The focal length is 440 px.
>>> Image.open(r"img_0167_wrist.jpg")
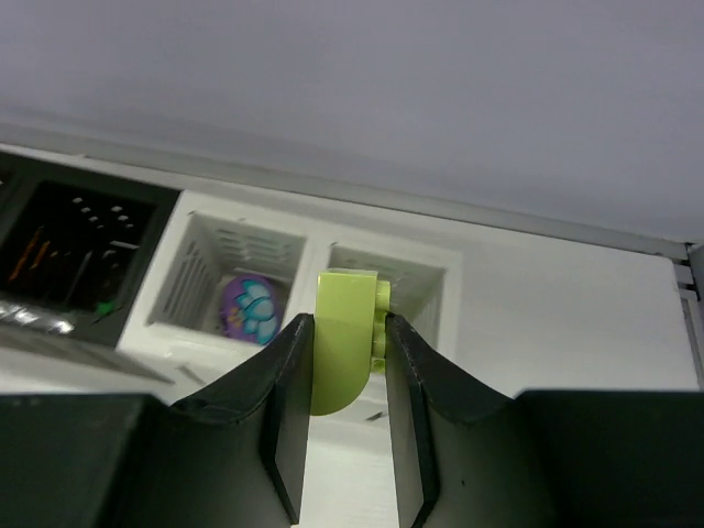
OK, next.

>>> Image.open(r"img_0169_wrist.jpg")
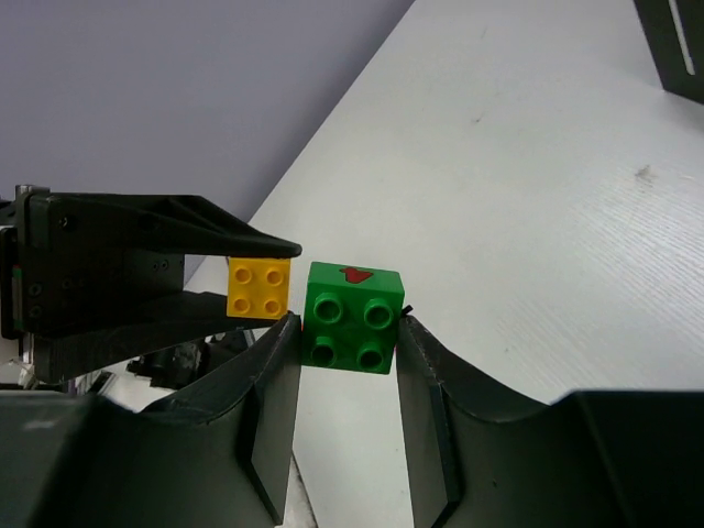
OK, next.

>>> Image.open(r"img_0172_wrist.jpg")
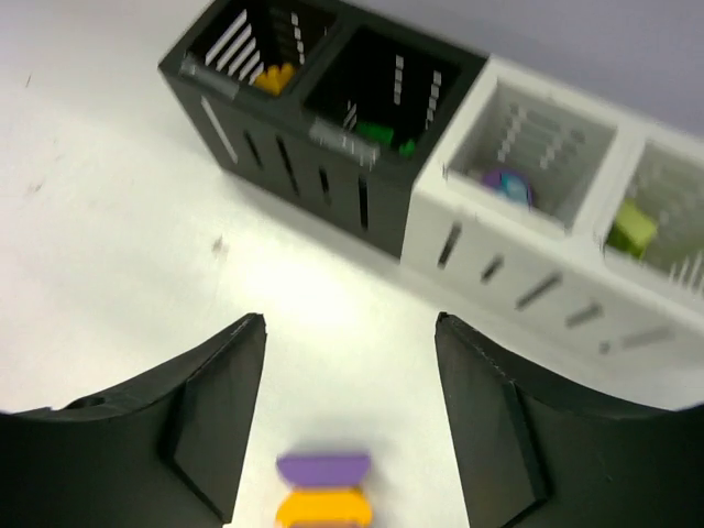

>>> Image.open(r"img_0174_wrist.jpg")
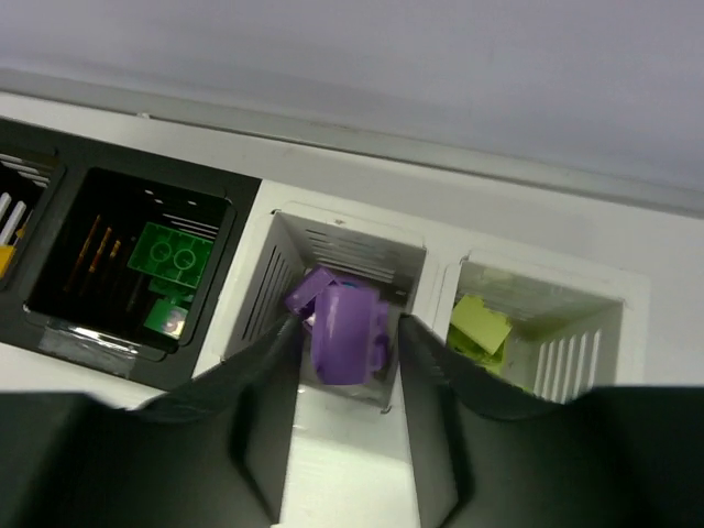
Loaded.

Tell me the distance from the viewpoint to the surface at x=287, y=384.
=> About 13.5 cm.
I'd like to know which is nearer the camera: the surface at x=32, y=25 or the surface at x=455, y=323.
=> Closer: the surface at x=455, y=323
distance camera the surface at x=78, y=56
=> About 37.2 cm from the camera.
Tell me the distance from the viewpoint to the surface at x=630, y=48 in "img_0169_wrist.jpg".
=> It's 39.1 cm away.
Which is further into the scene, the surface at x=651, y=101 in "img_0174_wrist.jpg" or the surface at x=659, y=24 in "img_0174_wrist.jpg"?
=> I think the surface at x=651, y=101 in "img_0174_wrist.jpg".
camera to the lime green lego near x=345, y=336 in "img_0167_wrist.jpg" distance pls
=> Close to 13.7 cm.
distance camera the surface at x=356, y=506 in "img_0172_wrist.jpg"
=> Looks like 27.8 cm.
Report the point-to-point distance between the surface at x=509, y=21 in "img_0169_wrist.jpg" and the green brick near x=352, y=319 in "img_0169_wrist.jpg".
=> Somewhere around 51.7 cm.
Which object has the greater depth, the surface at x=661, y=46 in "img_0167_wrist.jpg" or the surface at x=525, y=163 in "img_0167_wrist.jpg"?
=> Farther: the surface at x=525, y=163 in "img_0167_wrist.jpg"
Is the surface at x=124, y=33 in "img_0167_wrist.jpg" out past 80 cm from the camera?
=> No.
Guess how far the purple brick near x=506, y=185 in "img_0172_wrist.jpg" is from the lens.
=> The camera is 31.7 cm from the purple brick near x=506, y=185 in "img_0172_wrist.jpg".
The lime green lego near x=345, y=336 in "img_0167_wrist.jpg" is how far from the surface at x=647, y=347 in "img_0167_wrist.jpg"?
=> Somewhere around 40.7 cm.
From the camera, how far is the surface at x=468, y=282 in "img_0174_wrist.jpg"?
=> Maybe 22.5 cm.
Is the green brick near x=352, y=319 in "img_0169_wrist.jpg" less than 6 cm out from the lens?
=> No.
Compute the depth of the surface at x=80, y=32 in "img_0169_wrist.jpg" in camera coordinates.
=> It's roughly 56.6 cm from the lens.
